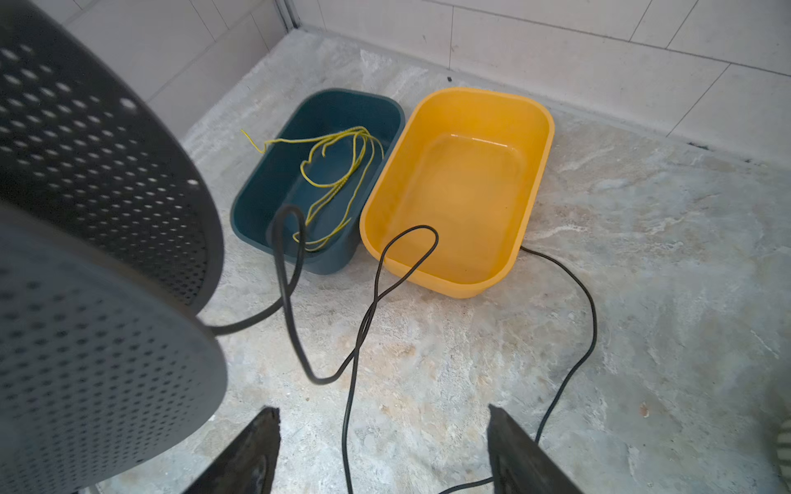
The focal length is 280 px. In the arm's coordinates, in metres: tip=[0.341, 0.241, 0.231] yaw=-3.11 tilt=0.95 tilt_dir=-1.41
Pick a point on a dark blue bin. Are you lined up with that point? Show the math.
Dark blue bin: at (333, 110)
Going straight down, the gripper lands at: (415, 419)
Offset right in the picture ~ -0.094 m
Offset up in the picture ~ 0.388 m
Picture right, in the arm's axes = (cos(yaw), sin(yaw)) = (cos(-3.11), sin(-3.11)) = (-1.000, -0.032)
Picture up, in the arm's axes = (-sin(yaw), cos(yaw)) = (0.032, -1.000)
Move = offset right * picture right + offset up * picture up = -0.094 * (-1.000, -0.032) + 0.388 * (0.032, -1.000) = (0.106, -0.385) m
New position = tip + move = (0.341, 0.241) + (0.106, -0.385) = (0.447, -0.144) m
Length of the move = sqrt(0.106**2 + (-0.385)**2) = 0.399 m
Lined up (within 0.02 m)? 0.399 >= 0.02, so no
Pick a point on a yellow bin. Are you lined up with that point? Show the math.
Yellow bin: at (459, 179)
Going straight down, the gripper lands at: (415, 419)
Offset right in the picture ~ 0.079 m
Offset up in the picture ~ 0.269 m
Picture right, in the arm's axes = (cos(yaw), sin(yaw)) = (cos(-3.11), sin(-3.11)) = (-1.000, -0.032)
Picture up, in the arm's axes = (-sin(yaw), cos(yaw)) = (0.032, -1.000)
Move = offset right * picture right + offset up * picture up = 0.079 * (-1.000, -0.032) + 0.269 * (0.032, -1.000) = (-0.070, -0.272) m
New position = tip + move = (0.341, 0.241) + (-0.070, -0.272) = (0.271, -0.031) m
Length of the move = sqrt((-0.070)**2 + (-0.272)**2) = 0.281 m
Lined up (within 0.02 m)? 0.281 >= 0.02, so no
